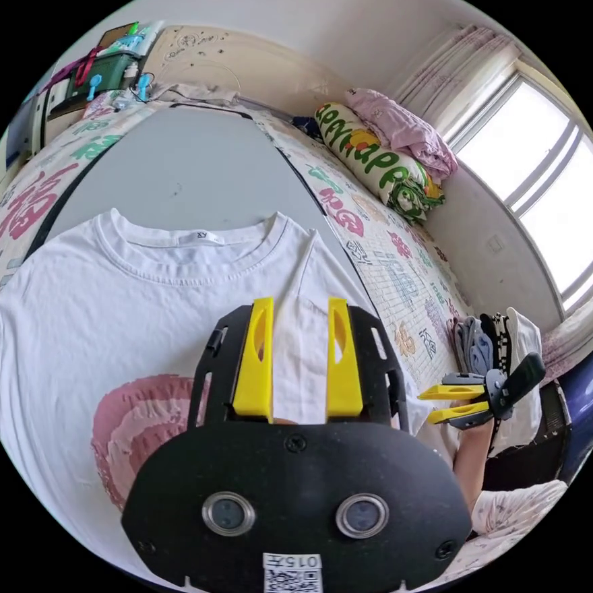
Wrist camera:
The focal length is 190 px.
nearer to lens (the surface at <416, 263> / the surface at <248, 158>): The surface at <248, 158>
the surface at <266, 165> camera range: 524 millimeters
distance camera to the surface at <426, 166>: 1013 millimeters
